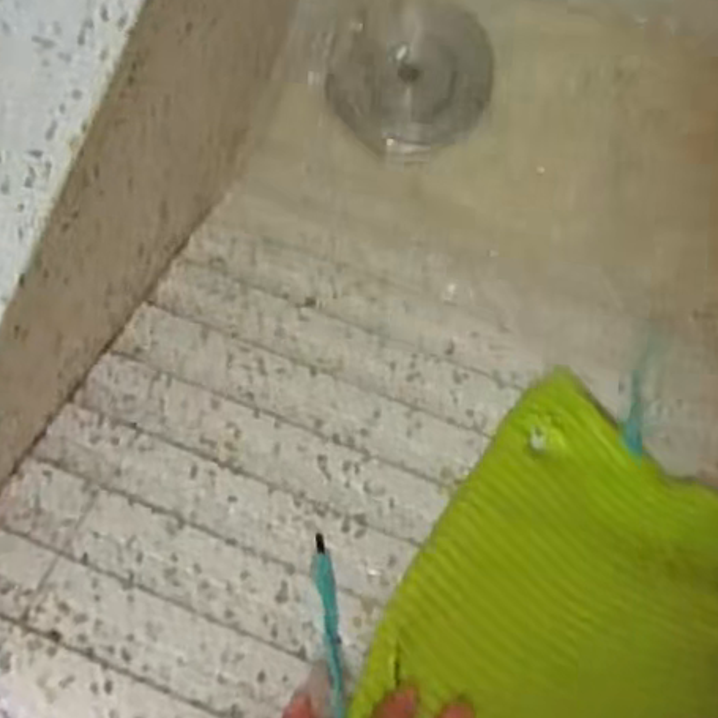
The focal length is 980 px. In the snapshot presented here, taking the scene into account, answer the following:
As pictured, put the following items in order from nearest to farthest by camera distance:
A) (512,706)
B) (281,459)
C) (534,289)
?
1. (512,706)
2. (281,459)
3. (534,289)

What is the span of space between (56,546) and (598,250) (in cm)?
33.5

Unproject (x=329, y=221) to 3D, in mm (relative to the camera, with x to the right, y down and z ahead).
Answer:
(-18, -85, 595)

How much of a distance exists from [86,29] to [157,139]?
0.262 ft

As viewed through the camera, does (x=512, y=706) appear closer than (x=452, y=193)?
Yes

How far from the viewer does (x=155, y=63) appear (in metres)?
0.464

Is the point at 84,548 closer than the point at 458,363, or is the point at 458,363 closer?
the point at 84,548

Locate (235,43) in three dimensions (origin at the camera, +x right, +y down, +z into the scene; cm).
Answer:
(-6.8, -17.5, 53.2)

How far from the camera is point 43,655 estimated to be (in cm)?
46.9

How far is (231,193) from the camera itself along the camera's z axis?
60.1 centimetres

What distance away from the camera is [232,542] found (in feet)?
1.632

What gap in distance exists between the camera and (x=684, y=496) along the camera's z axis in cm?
50.2

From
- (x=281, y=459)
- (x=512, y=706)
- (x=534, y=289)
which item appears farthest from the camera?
(x=534, y=289)

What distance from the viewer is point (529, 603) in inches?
18.99

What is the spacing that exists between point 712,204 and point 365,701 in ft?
1.095

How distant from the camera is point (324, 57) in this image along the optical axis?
594 mm

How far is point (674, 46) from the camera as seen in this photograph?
55.9 cm

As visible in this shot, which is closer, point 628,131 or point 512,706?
point 512,706

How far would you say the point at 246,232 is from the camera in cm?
59.2

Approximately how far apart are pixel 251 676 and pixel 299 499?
0.085 metres

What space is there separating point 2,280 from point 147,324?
0.131 meters

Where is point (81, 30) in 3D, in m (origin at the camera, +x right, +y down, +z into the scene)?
(-0.121, -0.145, 0.427)

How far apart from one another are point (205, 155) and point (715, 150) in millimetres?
299
